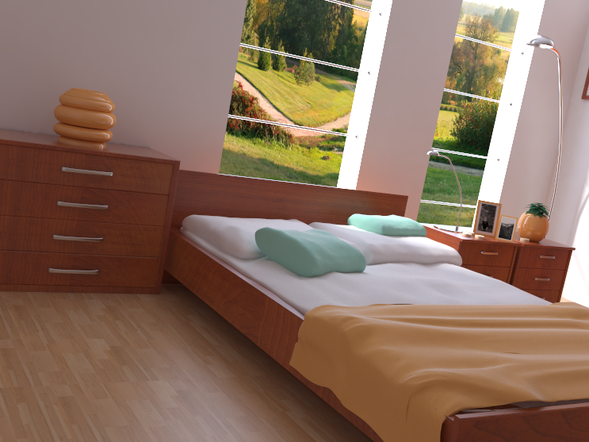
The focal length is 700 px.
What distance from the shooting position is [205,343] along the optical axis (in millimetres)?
2682

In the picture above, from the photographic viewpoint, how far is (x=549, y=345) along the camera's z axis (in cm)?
232

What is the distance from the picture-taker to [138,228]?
3.08m

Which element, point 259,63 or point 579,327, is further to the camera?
point 259,63

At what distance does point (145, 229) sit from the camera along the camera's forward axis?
309 centimetres

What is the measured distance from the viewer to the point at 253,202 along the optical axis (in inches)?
138

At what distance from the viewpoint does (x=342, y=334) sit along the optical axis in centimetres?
208

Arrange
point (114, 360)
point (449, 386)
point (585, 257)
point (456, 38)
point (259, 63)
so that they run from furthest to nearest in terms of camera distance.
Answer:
point (456, 38) → point (259, 63) → point (585, 257) → point (114, 360) → point (449, 386)

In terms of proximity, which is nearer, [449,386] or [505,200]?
[449,386]

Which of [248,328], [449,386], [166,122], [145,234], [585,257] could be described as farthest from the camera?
[585,257]

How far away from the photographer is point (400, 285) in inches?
112

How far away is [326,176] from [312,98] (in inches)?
27.9

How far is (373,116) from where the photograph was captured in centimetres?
408

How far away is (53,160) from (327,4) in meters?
3.80

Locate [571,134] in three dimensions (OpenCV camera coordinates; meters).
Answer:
(1.89, -0.59, 4.87)

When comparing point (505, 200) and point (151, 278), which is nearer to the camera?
point (151, 278)

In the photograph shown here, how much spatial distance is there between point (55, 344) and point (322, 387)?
3.10ft

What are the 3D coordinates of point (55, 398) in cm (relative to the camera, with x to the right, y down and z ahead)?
(-69, 51, 201)

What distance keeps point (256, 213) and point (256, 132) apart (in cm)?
260

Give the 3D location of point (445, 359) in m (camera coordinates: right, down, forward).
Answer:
(0.42, 0.39, 1.99)

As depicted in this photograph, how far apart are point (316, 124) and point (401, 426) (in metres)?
4.64

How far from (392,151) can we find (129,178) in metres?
1.78

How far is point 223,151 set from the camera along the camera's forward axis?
5945 millimetres
